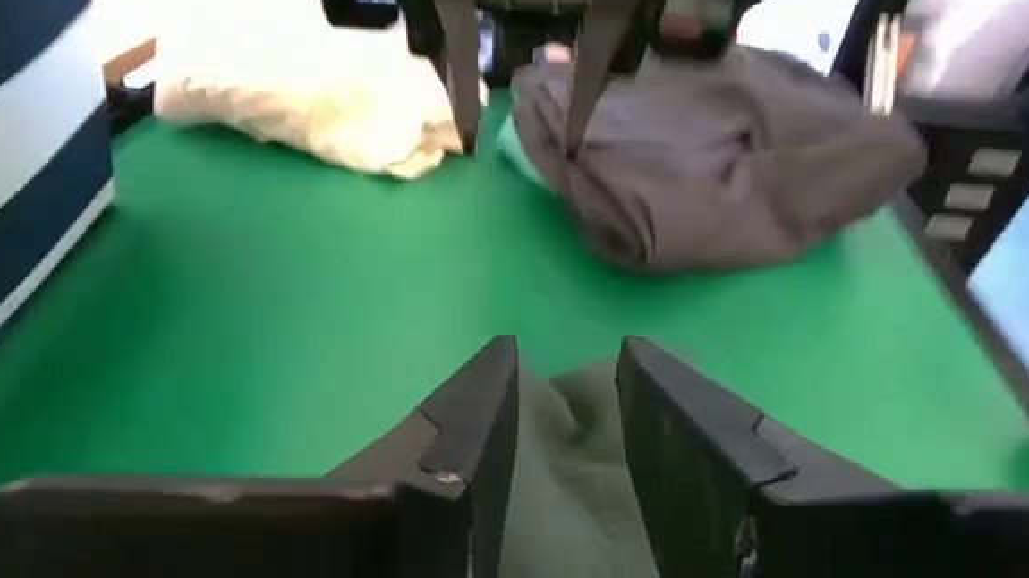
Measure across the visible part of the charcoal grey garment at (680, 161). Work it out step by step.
True size ≈ 26.9 cm
Opposite edges: (542, 173), (920, 142)
Size in pixels = √((920 - 542)² + (173 - 142)²) = 379 px
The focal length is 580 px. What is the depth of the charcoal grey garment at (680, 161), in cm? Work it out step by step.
Distance from the camera = focal length · true size / size in pixels = 580 · 26.9 / 379 = 41.2 cm
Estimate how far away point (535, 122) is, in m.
0.485
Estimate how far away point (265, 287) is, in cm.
39.5
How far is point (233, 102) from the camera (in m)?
0.517
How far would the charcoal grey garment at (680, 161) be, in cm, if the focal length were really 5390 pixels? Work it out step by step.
Distance from the camera = focal length · true size / size in pixels = 5390 · 26.9 / 379 = 382.6 cm
